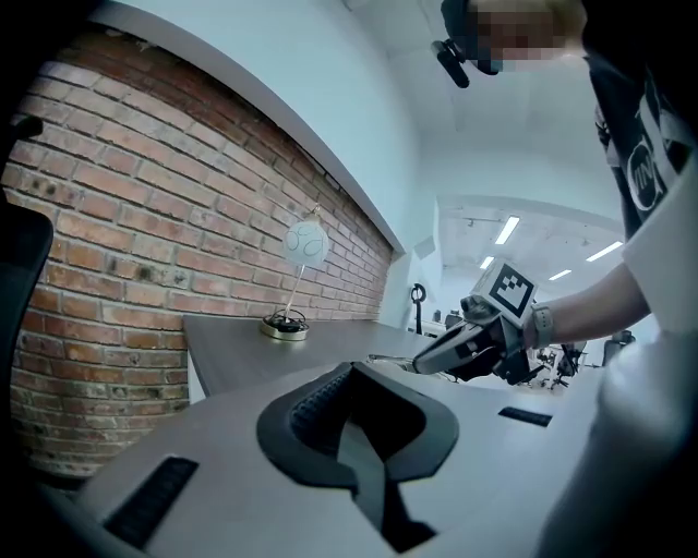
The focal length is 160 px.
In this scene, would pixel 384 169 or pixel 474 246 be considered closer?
pixel 384 169

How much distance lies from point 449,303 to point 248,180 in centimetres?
654.5

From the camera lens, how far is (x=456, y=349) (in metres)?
0.175

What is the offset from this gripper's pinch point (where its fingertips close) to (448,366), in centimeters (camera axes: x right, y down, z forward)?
(12.0, 5.9, 6.9)

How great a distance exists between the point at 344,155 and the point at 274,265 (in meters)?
0.543

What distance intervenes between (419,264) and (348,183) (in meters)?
1.319

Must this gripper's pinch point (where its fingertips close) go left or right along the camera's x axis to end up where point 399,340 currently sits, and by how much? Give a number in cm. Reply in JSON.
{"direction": "right", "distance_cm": 24.8}

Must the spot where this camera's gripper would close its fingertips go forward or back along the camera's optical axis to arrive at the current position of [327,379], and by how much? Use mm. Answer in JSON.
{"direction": "back", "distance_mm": 21}

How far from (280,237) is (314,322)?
415 mm

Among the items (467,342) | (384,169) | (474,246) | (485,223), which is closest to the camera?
(467,342)

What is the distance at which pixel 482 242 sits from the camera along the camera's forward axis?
3780 mm

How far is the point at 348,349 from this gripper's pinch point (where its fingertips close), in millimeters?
422

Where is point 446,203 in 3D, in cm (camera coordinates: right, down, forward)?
(111.3, -88.9, 162.2)

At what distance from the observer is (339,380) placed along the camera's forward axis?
9.3cm

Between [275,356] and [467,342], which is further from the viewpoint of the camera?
[275,356]

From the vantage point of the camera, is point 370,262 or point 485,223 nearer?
point 370,262

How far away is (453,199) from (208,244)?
6.820ft

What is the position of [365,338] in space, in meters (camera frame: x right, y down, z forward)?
(0.071, 0.253, 0.689)

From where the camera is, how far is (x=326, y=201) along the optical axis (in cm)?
75.4

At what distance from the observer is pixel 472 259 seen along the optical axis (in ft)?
15.544

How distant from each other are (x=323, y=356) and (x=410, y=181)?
1693mm

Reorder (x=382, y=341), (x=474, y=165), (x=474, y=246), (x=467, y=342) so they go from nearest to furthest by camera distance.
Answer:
(x=467, y=342)
(x=382, y=341)
(x=474, y=165)
(x=474, y=246)

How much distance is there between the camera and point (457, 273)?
5552 millimetres

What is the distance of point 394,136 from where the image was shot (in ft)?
3.285

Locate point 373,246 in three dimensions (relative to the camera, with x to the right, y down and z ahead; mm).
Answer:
(184, -259, 1234)

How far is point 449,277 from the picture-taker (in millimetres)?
5651

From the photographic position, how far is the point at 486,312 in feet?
0.565
